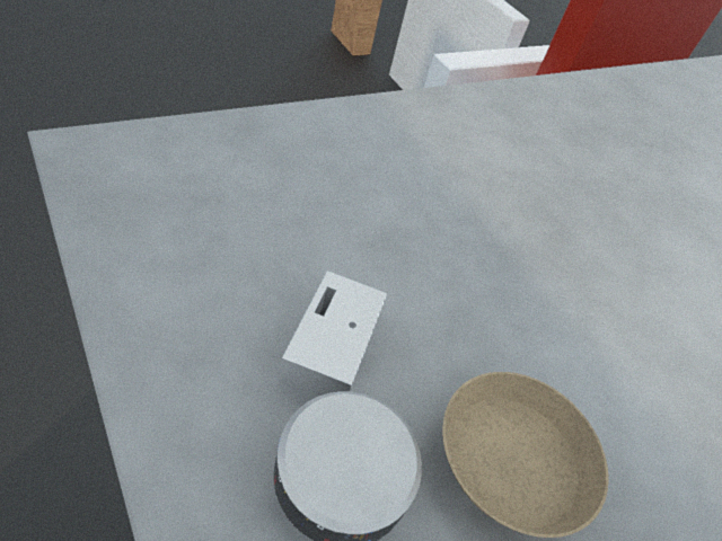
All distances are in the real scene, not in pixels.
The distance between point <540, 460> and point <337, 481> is 150 millimetres.
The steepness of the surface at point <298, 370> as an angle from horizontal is 89 degrees.
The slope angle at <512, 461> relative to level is 0 degrees.
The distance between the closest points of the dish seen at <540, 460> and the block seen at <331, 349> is 63 millimetres.
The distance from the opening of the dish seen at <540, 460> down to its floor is 18 millimetres.
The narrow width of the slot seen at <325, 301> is 8 millimetres.
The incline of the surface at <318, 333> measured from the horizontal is 0 degrees.
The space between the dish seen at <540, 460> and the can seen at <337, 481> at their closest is 19 millimetres.
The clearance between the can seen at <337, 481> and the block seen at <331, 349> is 7 millimetres.
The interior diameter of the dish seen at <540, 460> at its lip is 108 millimetres.
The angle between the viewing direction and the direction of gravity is 43 degrees.
